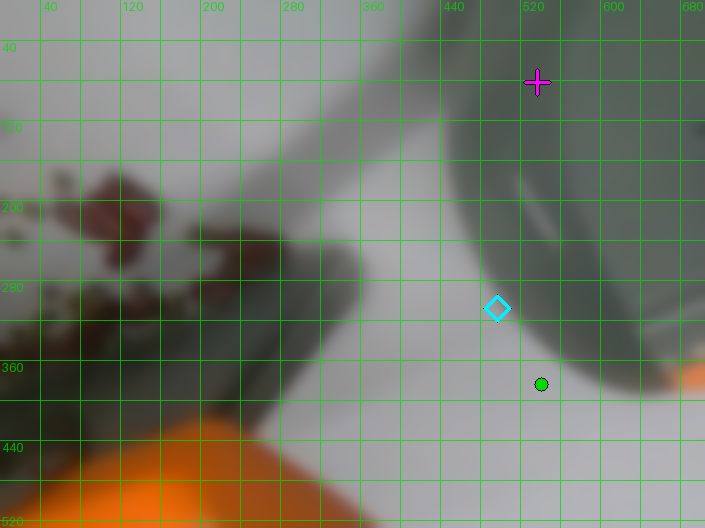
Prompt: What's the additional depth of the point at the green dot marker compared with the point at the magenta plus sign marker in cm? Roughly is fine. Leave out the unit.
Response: 7

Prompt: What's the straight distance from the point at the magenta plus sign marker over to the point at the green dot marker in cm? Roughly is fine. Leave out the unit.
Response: 11

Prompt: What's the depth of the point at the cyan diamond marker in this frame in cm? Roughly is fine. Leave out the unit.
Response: 24

